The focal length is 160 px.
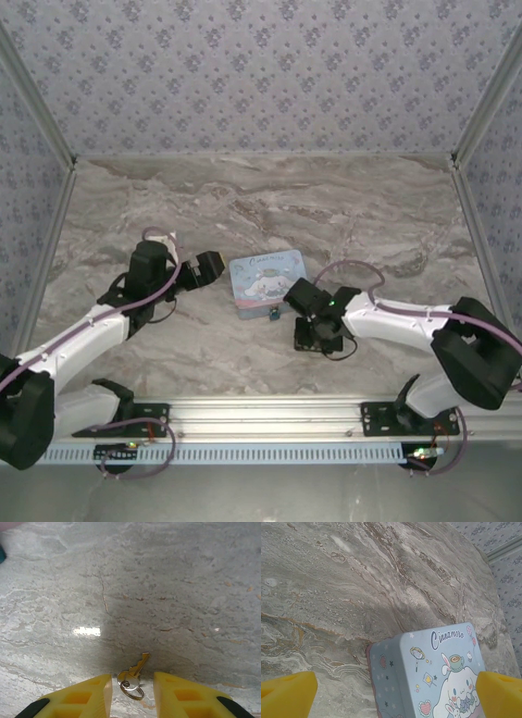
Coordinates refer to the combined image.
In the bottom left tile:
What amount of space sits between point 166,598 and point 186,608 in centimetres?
1.0

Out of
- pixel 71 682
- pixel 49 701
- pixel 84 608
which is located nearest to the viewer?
pixel 49 701

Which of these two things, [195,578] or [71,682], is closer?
[195,578]

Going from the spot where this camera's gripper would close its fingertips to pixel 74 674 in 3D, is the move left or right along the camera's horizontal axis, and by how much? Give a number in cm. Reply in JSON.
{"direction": "left", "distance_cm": 3.8}

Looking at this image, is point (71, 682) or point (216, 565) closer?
point (216, 565)

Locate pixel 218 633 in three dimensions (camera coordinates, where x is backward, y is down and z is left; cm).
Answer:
(-7.7, 0.7, -4.3)

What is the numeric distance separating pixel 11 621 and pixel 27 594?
0.024 metres

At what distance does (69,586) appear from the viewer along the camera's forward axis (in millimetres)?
82

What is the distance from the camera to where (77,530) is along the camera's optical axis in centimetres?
7.1

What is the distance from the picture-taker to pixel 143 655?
90 mm

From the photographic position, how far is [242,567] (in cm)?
6.6

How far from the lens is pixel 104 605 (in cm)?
8.2

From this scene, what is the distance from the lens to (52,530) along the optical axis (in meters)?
0.073

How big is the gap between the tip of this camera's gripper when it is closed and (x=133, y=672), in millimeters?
5

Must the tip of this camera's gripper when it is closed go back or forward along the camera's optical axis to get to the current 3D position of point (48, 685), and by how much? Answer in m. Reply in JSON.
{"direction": "forward", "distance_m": 0.019}

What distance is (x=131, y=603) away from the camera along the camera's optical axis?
79 mm

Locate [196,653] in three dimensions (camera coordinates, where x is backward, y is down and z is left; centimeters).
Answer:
(-8.3, 1.8, -3.4)

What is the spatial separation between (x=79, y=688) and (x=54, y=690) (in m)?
0.054

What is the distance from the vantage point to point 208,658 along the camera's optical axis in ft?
0.271

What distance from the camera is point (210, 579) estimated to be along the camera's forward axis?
6.9 centimetres

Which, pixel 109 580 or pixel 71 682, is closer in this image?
pixel 109 580

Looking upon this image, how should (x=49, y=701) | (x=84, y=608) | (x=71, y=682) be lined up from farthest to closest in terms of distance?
(x=71, y=682) → (x=84, y=608) → (x=49, y=701)

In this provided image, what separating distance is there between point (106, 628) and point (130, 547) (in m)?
0.042

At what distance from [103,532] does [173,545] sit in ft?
0.102

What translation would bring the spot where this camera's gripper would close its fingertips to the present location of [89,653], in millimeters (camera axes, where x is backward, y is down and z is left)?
(-2, -15, 26)

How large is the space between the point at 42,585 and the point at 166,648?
7.4cm

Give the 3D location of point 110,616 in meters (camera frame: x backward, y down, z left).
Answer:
(-0.084, -0.002, 0.011)
